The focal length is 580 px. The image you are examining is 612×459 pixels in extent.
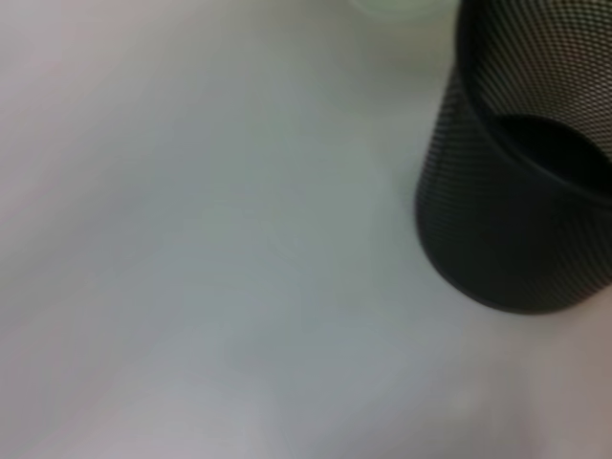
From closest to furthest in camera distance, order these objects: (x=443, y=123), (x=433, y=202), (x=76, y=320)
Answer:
1. (x=443, y=123)
2. (x=433, y=202)
3. (x=76, y=320)

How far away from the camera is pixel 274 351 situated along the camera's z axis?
8.30 inches

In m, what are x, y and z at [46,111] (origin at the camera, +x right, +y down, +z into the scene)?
(-0.114, -0.051, 0.251)

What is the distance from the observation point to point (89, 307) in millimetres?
220

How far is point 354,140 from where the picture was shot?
0.239 metres

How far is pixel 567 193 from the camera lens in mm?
123

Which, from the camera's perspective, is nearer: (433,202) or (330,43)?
(433,202)

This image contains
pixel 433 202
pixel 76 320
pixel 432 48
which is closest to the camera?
pixel 433 202

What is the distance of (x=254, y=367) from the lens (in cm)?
20.9

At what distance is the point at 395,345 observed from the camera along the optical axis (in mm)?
210

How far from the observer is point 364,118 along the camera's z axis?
0.243m

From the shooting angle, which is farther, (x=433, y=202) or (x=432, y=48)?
(x=432, y=48)

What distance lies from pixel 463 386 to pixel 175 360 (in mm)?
103

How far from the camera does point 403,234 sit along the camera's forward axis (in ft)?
0.734

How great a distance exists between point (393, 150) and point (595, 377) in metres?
0.111

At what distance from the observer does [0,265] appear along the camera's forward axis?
0.747 ft

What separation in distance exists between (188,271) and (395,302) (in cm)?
8.0

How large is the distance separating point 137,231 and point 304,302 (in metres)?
0.073

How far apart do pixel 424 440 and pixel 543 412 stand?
42mm

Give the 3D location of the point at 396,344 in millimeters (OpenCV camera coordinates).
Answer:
(30, 41, 210)

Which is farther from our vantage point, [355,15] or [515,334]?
[355,15]

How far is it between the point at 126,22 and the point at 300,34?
8.0 centimetres

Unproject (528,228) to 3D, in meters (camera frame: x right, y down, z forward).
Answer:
(0.055, -0.001, 0.147)
